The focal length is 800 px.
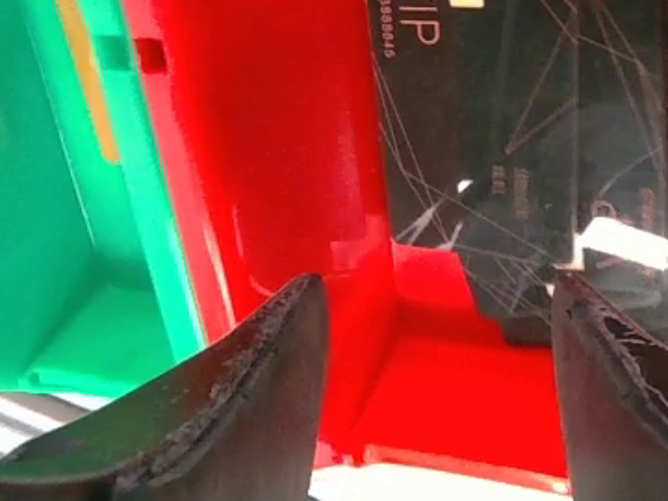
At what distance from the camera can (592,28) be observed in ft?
0.592

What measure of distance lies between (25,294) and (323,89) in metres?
0.142

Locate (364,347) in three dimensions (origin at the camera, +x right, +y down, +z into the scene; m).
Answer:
(0.010, 0.029, 0.243)

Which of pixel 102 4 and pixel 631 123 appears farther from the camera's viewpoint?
pixel 631 123

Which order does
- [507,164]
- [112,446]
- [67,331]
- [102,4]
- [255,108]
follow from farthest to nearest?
[67,331] > [507,164] > [255,108] > [102,4] > [112,446]

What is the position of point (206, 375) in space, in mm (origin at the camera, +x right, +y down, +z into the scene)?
(-15, 15, 101)

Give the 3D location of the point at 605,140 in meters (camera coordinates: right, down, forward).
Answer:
(0.068, -0.028, 0.192)

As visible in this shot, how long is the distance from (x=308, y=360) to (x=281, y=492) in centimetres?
2.4

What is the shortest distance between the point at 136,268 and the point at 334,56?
13.6cm

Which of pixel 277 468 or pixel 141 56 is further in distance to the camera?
pixel 141 56

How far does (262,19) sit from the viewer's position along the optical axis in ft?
0.562

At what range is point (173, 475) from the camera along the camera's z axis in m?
0.069

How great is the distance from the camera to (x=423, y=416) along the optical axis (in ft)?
0.777

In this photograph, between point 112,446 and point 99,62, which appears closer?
point 112,446

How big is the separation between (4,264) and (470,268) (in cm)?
15.2

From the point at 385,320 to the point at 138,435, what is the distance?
0.173 meters

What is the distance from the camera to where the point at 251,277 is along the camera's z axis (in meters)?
0.184

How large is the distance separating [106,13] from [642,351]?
4.40 inches

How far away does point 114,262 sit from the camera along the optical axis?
31.0 cm

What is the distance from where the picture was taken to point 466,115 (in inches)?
8.14

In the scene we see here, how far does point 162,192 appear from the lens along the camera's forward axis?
16.9 centimetres

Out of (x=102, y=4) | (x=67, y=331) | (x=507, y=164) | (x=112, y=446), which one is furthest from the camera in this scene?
(x=67, y=331)

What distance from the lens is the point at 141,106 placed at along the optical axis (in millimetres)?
159
